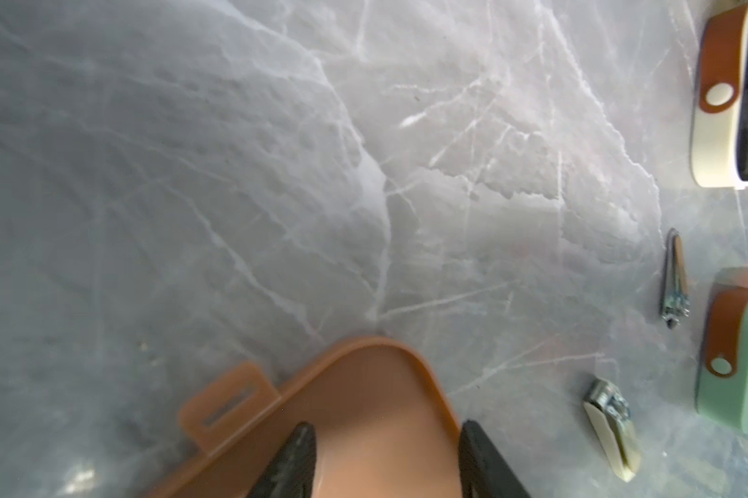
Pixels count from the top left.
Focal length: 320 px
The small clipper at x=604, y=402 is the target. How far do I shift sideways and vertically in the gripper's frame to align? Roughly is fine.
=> Right: 0.12 m, down: 0.06 m.
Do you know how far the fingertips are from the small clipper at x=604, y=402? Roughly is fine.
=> Approx. 0.14 m.
